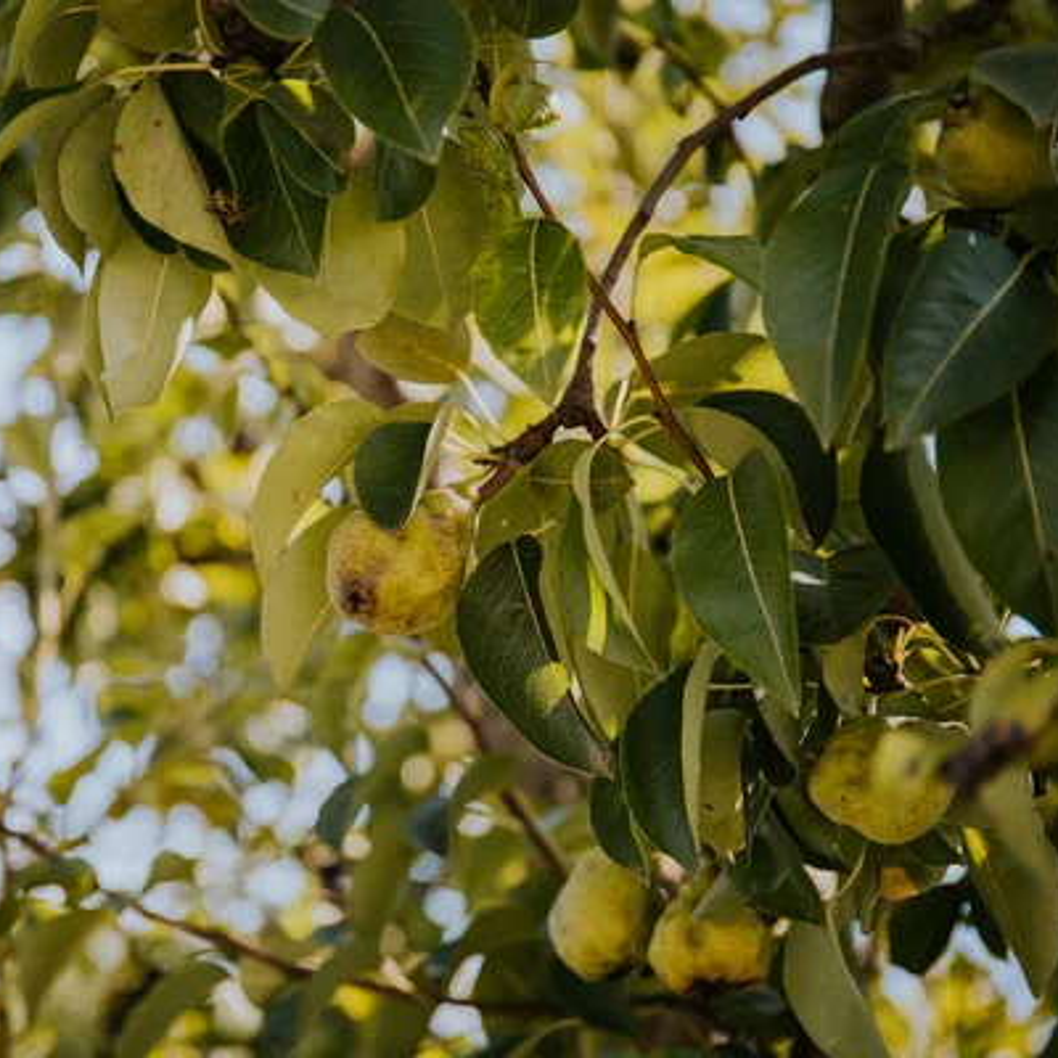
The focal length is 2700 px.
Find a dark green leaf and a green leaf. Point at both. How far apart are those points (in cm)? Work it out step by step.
Dark green leaf: at (1043, 493), depth ≈ 77.0 cm
Green leaf: at (831, 284), depth ≈ 79.0 cm
Offset in the image plane ≈ 8.4 cm
Depth offset = 79.0 - 77.0 = 2.0 cm
Straight-line distance = √(offset in the image plane² + depth offset²) = √(8.4² + 2.0²) = 8.6 cm
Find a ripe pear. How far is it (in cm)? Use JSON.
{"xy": [400, 567], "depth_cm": 89.4}
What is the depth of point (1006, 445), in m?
0.78
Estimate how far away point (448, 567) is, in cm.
90.9
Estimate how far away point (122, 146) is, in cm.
90.3
